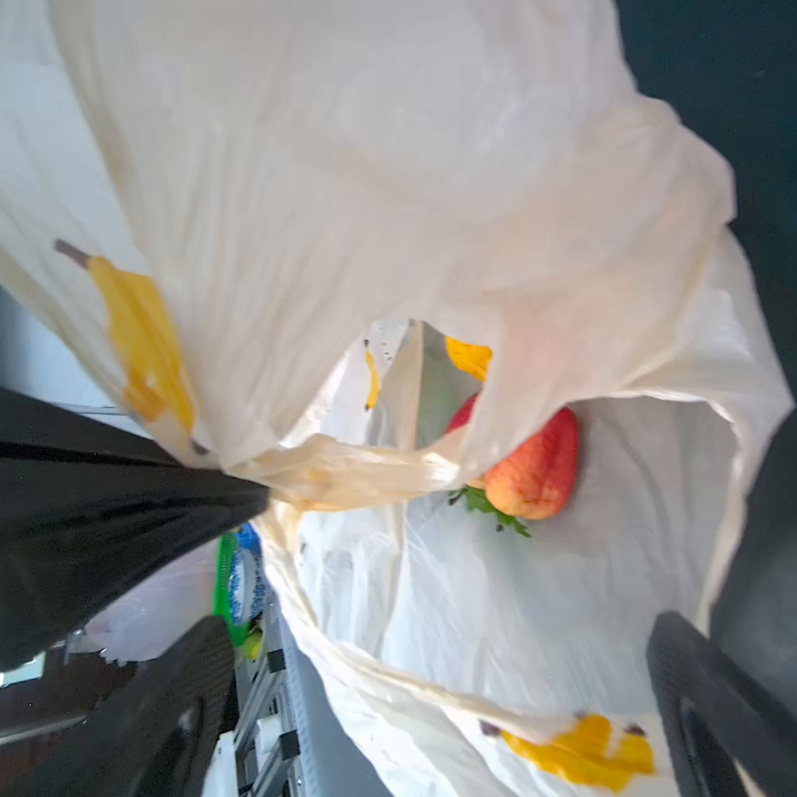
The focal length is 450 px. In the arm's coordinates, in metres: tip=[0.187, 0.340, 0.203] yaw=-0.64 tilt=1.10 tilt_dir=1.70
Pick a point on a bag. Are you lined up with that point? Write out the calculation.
Bag: at (141, 197)
Going straight down, the gripper lands at: (763, 576)
Gap right in the image ≈ -0.028 m
Gap up in the image ≈ 0.093 m
Image right, in the arm's axes = (cos(yaw), sin(yaw)) = (cos(-0.64), sin(-0.64)) = (0.802, -0.597)
Image up, in the arm's axes = (-sin(yaw), cos(yaw)) = (0.597, 0.802)
Move = gap right × image right + gap up × image up = -0.028 × (0.802, -0.597) + 0.093 × (0.597, 0.802) = (0.033, 0.091) m
Target = tip + move = (0.187, 0.340) + (0.033, 0.091) = (0.220, 0.431) m
Length of the move = √(0.033² + 0.091²) = 0.097 m
Lined up (within 0.02 m)? 0.097 ≥ 0.02, so no
